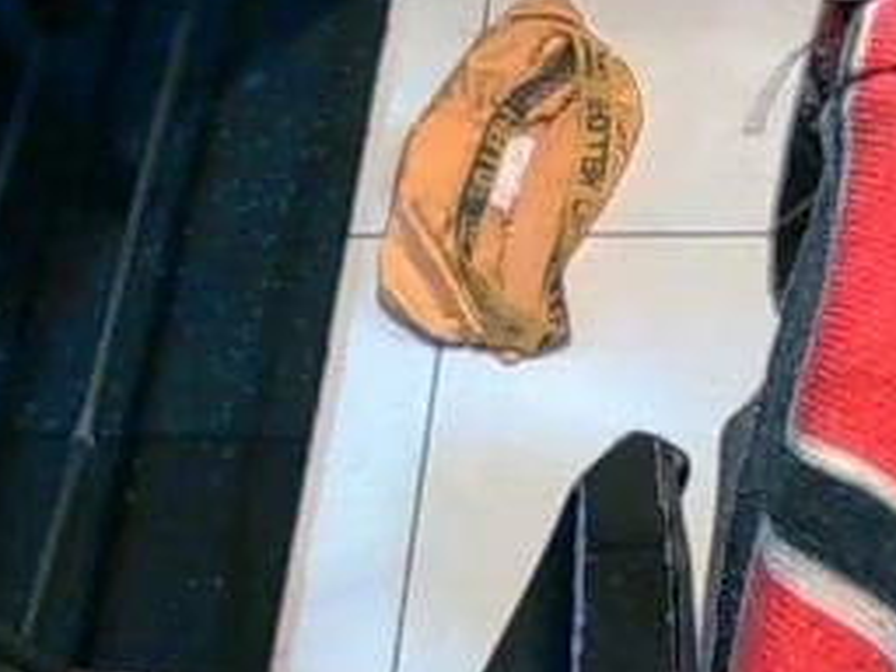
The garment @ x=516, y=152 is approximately 16.2 cm in width.
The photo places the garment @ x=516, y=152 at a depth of 111.5 cm.
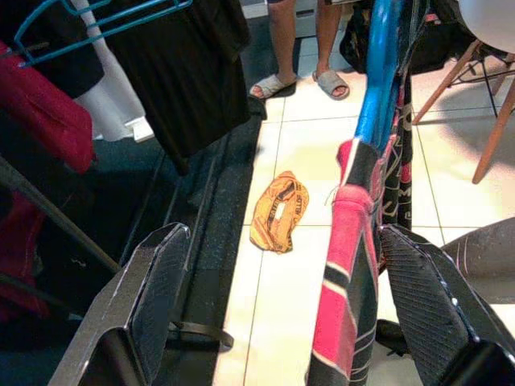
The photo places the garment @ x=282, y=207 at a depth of 114.7 cm.
